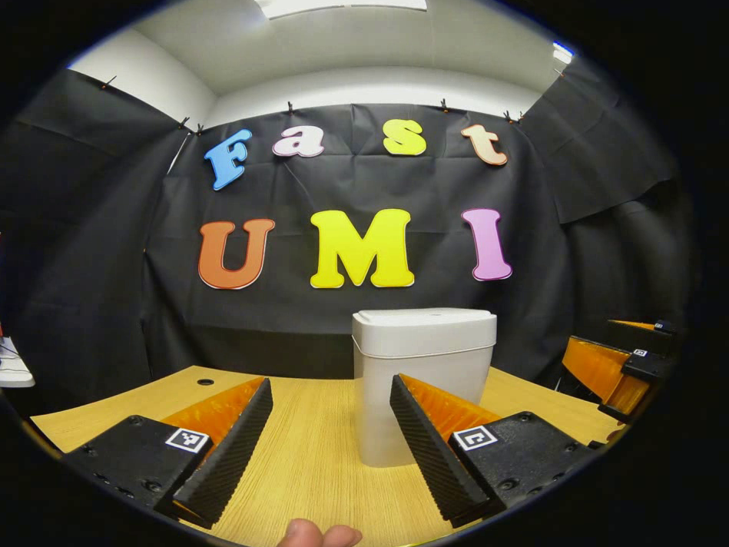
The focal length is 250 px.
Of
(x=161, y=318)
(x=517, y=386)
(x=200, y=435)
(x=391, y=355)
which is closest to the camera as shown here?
(x=200, y=435)

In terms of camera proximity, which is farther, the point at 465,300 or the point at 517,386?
the point at 465,300

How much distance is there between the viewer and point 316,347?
0.70 m

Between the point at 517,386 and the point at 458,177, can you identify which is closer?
the point at 517,386

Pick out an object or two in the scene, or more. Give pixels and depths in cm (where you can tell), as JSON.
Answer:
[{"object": "white desktop garbage bin", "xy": [381, 396], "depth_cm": 27.1}, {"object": "wooden table", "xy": [315, 465]}, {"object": "small white side table", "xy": [4, 369]}]

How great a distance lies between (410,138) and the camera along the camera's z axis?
91.6cm

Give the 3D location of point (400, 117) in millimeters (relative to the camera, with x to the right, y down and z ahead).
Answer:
(197, -832, 929)

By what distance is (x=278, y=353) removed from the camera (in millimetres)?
692

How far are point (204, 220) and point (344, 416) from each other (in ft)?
3.00

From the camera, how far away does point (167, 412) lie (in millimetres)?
311

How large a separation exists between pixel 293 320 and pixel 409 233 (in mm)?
513

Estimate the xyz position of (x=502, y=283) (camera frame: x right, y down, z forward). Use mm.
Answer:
(507, 40, 800)

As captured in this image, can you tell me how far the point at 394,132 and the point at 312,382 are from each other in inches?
45.03

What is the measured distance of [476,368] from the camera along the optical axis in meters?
0.28

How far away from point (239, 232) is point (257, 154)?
16.64 inches

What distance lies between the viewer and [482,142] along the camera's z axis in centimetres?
91.1

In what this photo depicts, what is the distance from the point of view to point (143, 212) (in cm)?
65.5

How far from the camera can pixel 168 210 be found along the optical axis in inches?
29.13
